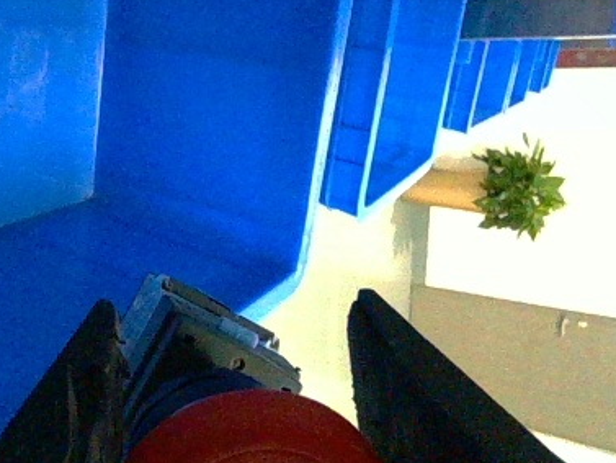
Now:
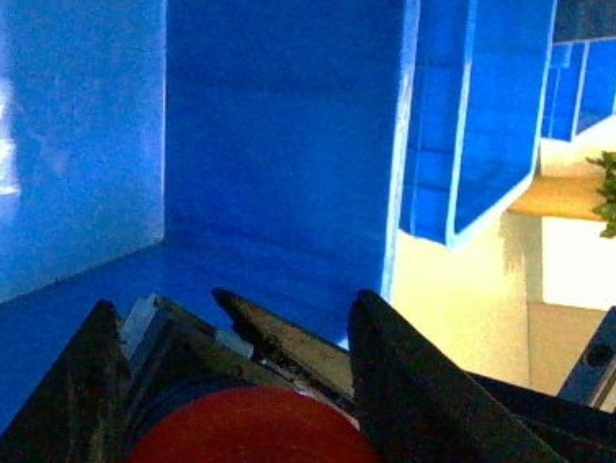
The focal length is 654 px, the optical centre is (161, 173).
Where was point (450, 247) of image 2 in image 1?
[359, 219]
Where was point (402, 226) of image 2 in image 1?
[321, 198]
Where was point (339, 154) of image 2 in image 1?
[269, 121]
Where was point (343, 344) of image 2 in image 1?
on the gripper
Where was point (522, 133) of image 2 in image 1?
[426, 120]
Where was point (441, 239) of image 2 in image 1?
[353, 211]
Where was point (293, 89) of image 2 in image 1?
[230, 56]
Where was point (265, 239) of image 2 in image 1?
[193, 200]
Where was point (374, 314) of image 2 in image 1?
on the gripper
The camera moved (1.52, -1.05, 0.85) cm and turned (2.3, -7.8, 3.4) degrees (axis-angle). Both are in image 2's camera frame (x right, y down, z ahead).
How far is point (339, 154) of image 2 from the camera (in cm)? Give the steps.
Match in image 1: (269, 121)
Lens distortion: small
Corrected for the turn = (269, 121) rotated by (-2.3, 7.8, -3.4) degrees = (360, 137)
Shift in x = 360 - 339 = 21 px
Pixels from centre = 360 - 161 = 199 px
Depth = (focal length * move right - pixels from centre * move ahead) / shift = (654 * 1.52 - 199 * 0.85) / 21 = (994.08 - 169.15) / 21 = 824.93 / 21 = 39.3 cm
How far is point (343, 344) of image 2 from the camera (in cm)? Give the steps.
Match in image 1: it moves with the camera, so can't triangulate
Depth ≈ 8.2 cm
